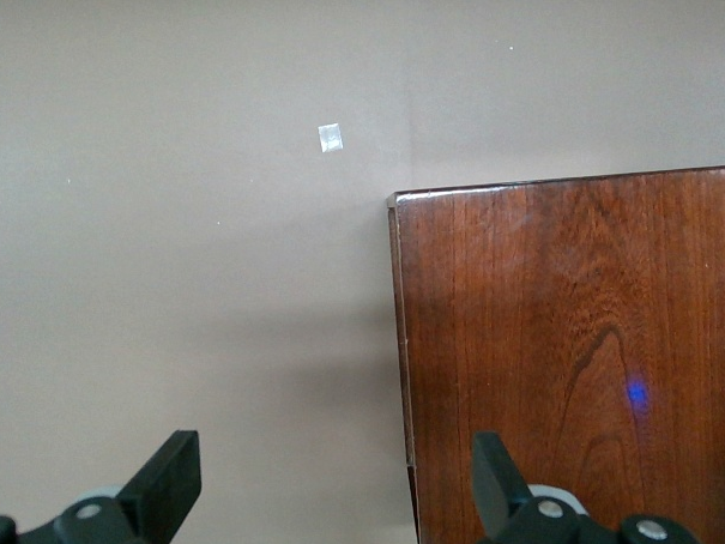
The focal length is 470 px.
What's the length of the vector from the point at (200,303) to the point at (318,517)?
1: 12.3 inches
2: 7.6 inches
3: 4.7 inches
1: 12.3 inches

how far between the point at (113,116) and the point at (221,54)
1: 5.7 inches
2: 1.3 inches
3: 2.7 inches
1: 5.7 inches

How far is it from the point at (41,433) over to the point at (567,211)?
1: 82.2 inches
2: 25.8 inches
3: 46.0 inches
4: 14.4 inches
2: 25.8 inches

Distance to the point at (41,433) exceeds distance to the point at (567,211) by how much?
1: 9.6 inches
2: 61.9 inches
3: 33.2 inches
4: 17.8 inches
1: 9.6 inches

